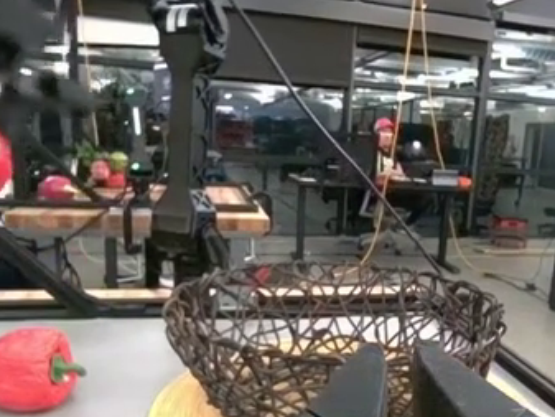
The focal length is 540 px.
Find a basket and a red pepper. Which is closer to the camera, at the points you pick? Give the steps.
Basket: pixel (270, 323), depth ~ 68.3 cm
Red pepper: pixel (28, 373), depth ~ 46.7 cm
Comparison: 46.7 < 68.3
Answer: red pepper
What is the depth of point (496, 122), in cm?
519.2
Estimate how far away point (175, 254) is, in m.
0.710
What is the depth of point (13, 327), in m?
0.655
